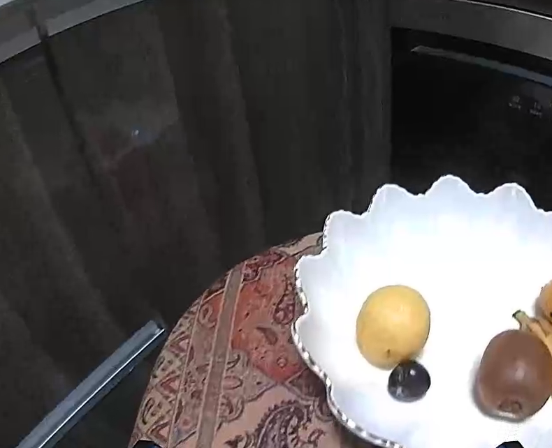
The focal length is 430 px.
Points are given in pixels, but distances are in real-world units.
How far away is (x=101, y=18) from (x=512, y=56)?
0.42 meters

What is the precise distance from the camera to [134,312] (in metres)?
0.43

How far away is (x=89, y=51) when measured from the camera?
30.7 cm

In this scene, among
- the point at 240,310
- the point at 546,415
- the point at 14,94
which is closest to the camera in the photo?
the point at 546,415

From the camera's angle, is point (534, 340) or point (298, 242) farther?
point (298, 242)

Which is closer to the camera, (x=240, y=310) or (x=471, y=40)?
(x=240, y=310)

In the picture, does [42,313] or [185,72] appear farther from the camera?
[185,72]

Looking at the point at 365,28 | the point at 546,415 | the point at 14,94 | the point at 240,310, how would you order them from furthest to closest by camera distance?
1. the point at 365,28
2. the point at 240,310
3. the point at 14,94
4. the point at 546,415

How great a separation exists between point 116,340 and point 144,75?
0.27 meters

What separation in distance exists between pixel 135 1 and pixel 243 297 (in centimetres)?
28.7

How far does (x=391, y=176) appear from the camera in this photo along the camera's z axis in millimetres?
652

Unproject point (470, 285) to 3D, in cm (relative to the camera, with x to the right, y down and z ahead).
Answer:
(17.0, 4.9, 34.8)

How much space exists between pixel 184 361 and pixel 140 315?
0.397 feet

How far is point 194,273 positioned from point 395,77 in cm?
36.5

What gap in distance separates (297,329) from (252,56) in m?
0.30

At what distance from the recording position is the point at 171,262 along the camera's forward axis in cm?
45.3

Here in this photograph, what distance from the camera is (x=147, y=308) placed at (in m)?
0.45

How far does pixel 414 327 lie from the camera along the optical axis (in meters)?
0.28

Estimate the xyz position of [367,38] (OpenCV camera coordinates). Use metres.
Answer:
(0.114, -0.261, 0.544)

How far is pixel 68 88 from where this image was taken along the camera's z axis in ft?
1.00

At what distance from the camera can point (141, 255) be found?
41.9cm

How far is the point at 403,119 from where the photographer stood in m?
0.58

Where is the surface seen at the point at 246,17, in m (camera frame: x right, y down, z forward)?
(-0.035, -0.217, 0.410)
